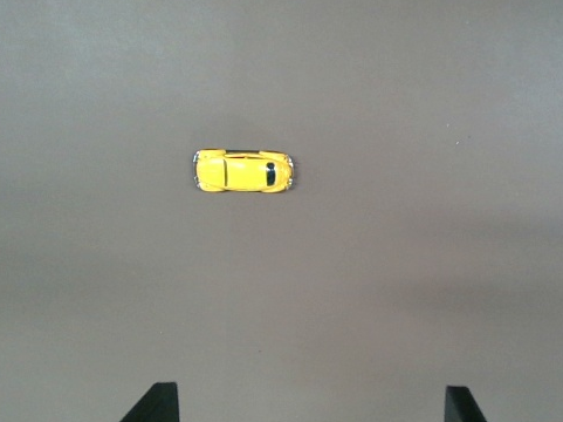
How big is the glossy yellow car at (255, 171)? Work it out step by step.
Real size ≈ 10.9 cm
Opposite edges: (194, 170), (292, 172)
Size in pixels = √((292 - 194)² + (172 - 170)²) = 98 px
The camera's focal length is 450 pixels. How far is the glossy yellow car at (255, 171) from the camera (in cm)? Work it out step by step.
Distance = focal length · real size / size in pixels = 450 · 10.9 / 98 = 50.1 cm
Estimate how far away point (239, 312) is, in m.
0.57
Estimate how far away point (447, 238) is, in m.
0.56
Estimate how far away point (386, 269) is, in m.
0.56
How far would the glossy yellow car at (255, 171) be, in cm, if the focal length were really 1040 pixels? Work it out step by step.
Distance = focal length · real size / size in pixels = 1040 · 10.9 / 98 = 115.7 cm
